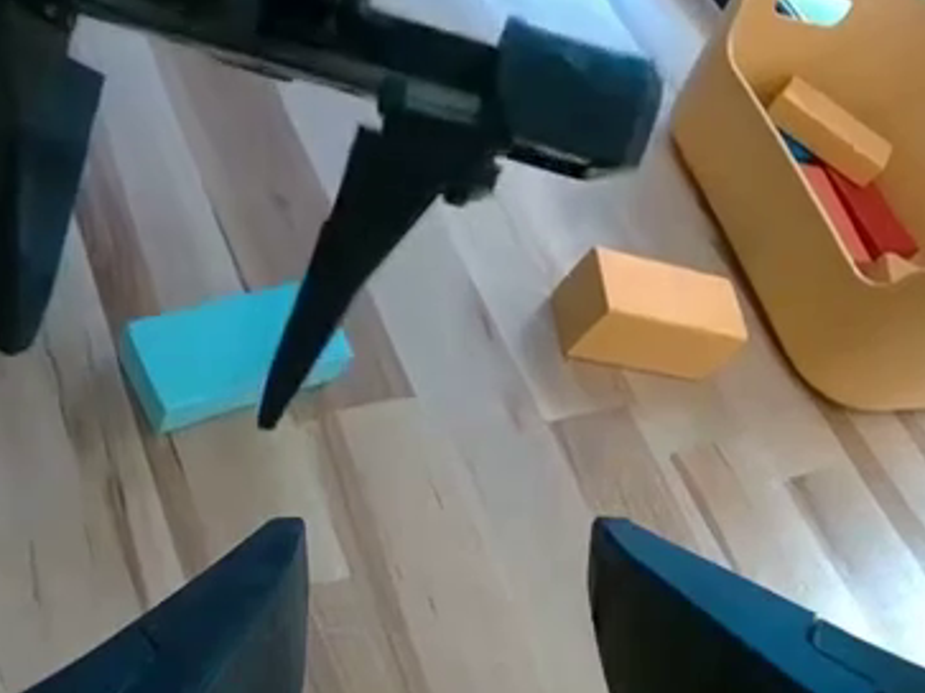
The true length of the orange block seen at (651, 309), not its pixel size, is 7.0 centimetres.
Comparing how far the teal block seen at (233, 363) and the orange block seen at (651, 309) are from the camera, the farther is the orange block.
To fit around the orange block seen at (651, 309), the fingers should spread 4.0 centimetres.
